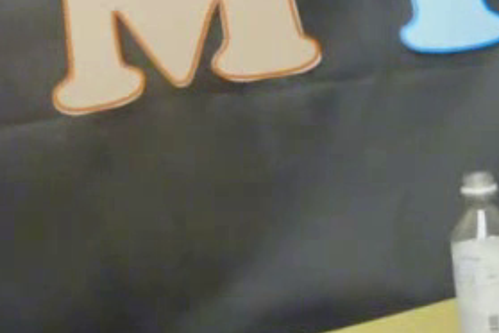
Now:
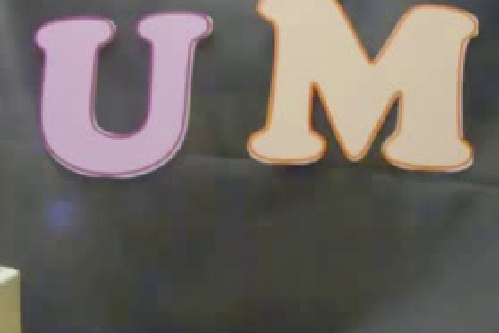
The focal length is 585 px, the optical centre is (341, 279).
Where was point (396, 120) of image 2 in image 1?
[221, 30]
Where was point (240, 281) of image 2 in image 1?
[93, 259]
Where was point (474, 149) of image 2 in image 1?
[320, 43]
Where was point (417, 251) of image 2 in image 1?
[283, 174]
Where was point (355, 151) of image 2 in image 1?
[181, 75]
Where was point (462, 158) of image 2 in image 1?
[308, 56]
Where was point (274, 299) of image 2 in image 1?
[137, 270]
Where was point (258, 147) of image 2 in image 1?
[67, 99]
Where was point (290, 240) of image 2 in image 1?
[134, 197]
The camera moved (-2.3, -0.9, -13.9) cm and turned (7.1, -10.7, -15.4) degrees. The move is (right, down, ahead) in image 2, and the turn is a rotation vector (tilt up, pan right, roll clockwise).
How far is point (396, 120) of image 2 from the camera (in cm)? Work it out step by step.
Same point in image 1: (221, 30)
Lens distortion: too large to triangulate
Depth by eye ≈ 87.5 cm
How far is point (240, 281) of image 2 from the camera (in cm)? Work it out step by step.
Same point in image 1: (93, 259)
Lens distortion: too large to triangulate
Depth by eye ≈ 90.1 cm
